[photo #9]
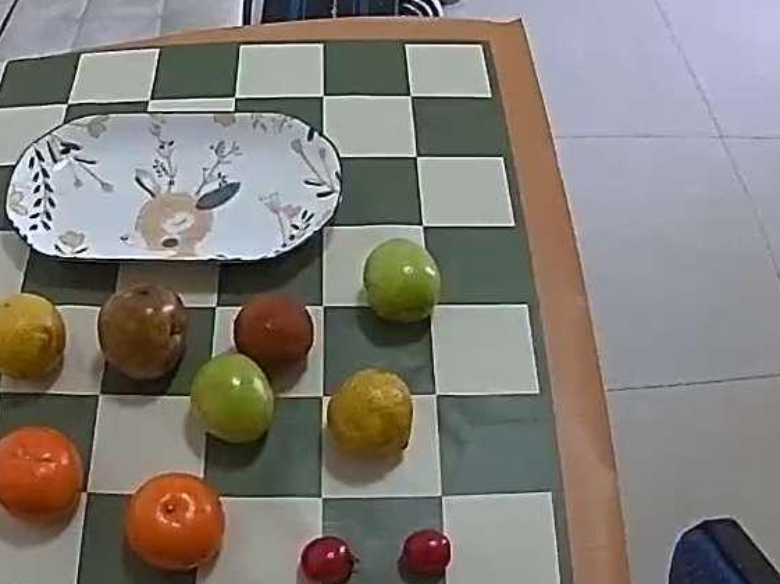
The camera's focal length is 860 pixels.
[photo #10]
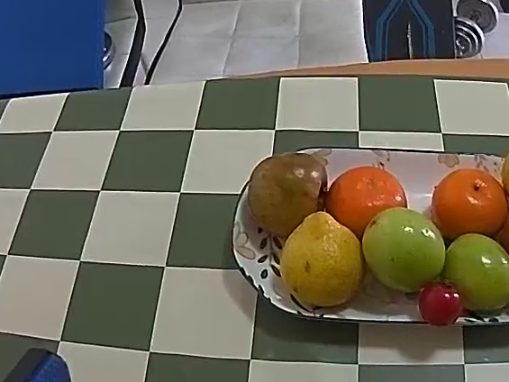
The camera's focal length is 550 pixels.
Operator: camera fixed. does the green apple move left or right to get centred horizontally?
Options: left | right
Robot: left
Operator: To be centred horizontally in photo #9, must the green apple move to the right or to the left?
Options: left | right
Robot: right
